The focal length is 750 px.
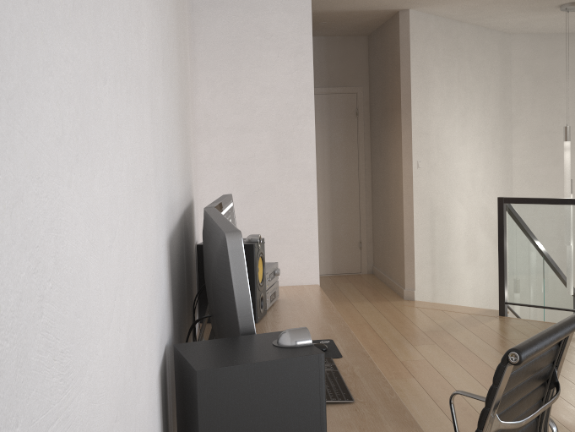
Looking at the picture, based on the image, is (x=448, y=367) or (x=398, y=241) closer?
(x=448, y=367)

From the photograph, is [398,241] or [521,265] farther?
[398,241]

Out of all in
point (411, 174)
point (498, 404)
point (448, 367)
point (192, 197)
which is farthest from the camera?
point (411, 174)

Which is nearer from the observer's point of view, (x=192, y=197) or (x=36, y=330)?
(x=36, y=330)

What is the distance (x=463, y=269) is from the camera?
7.76 metres

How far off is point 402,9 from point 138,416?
20.7 ft

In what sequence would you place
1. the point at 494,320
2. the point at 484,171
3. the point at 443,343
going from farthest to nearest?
the point at 484,171 > the point at 494,320 > the point at 443,343

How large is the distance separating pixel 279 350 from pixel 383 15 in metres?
6.15

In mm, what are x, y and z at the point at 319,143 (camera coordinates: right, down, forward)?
(363, -820, 8421)

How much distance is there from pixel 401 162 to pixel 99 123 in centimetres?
638

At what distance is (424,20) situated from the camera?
6999mm

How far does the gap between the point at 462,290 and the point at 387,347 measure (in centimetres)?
256

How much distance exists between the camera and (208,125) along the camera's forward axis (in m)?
3.78

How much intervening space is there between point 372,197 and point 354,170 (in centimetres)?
37

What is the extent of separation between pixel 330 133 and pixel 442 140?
1.52 metres

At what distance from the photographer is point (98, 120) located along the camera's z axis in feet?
2.55

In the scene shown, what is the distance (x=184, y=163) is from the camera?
2459 millimetres

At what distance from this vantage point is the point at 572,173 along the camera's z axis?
28.6 feet

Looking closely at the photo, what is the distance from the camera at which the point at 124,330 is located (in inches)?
36.1

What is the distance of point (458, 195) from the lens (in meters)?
7.62

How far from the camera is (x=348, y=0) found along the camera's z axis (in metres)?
6.32

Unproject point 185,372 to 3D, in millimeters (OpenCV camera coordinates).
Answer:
(-188, 288, 1393)

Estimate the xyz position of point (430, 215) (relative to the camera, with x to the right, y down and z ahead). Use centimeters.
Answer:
(138, -1, 719)
